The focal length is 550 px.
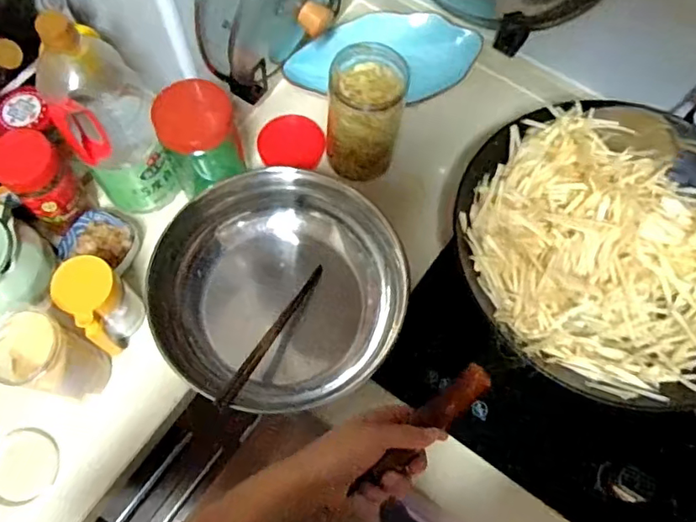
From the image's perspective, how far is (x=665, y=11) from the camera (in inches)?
33.48

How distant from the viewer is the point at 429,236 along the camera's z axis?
0.77 meters

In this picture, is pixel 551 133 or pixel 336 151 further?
pixel 336 151

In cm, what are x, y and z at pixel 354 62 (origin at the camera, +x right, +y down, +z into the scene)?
(0.7, -25.1, 71.1)

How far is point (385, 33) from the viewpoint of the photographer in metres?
0.82

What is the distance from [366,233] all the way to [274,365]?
0.733 ft

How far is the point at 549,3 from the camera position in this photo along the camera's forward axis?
74.1 centimetres

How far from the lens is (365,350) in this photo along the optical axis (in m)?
0.68

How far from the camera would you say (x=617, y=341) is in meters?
0.61

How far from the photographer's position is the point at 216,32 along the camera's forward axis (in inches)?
26.14

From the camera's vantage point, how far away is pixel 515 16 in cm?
75.7

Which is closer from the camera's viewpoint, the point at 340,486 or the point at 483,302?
the point at 340,486

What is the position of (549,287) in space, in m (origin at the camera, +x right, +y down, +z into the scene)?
(0.221, 0.029, 0.620)

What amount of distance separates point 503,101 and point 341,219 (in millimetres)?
397

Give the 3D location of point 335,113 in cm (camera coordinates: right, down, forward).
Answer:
(-1.6, -18.4, 70.1)

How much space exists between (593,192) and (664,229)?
0.08m

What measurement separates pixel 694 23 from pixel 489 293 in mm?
553

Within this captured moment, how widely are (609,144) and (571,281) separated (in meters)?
0.17

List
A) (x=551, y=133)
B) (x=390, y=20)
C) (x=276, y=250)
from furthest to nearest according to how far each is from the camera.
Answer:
1. (x=390, y=20)
2. (x=276, y=250)
3. (x=551, y=133)

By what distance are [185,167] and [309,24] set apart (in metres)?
0.24

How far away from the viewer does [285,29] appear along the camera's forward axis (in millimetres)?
788

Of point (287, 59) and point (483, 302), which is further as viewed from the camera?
point (287, 59)

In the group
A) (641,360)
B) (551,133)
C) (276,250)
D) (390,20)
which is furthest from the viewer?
(390,20)
